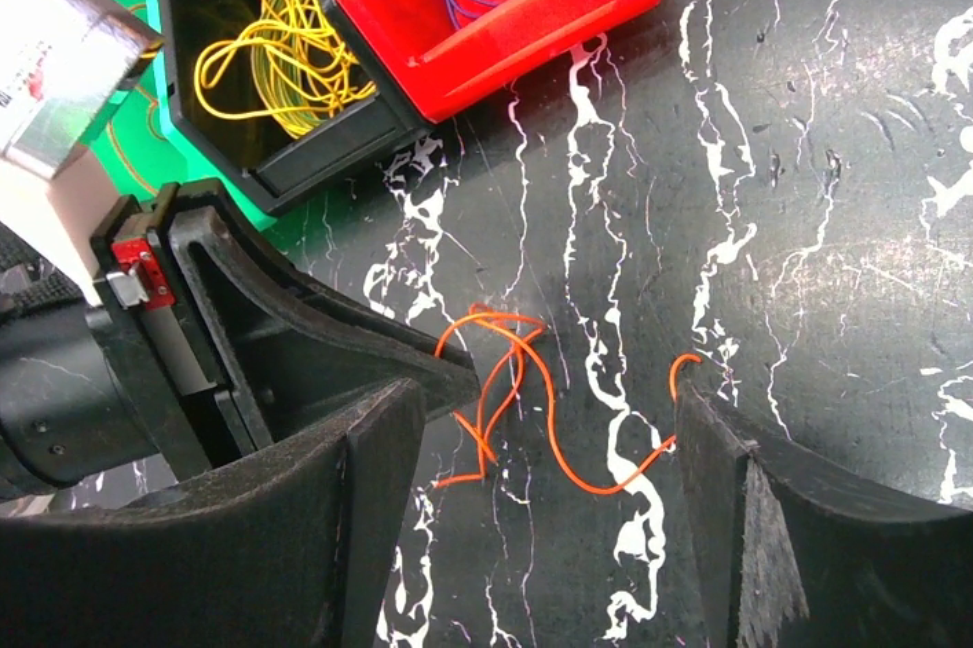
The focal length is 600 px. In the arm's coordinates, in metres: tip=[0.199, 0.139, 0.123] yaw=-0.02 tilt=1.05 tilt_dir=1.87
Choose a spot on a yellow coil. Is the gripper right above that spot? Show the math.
Yellow coil: pixel (302, 57)
Going straight down, the gripper lands at: (688, 388)
Gap right in the image ~ -0.225 m
Gap up in the image ~ 0.197 m
Image right, in the arm's axes = (cos(yaw), sin(yaw)) = (cos(-0.02), sin(-0.02)) = (1.000, -0.020)
Image up, in the arm's axes = (-sin(yaw), cos(yaw)) = (0.020, 1.000)
Move = gap right * image right + gap up * image up = -0.225 * (1.000, -0.020) + 0.197 * (0.020, 1.000) = (-0.221, 0.202) m
Target = tip + move = (0.199, 0.139) + (-0.221, 0.202) = (-0.022, 0.341) m
Distance to move = sqrt((-0.221)**2 + 0.202**2) = 0.299 m
Lined up (within 0.02 m)? 0.299 >= 0.02, so no
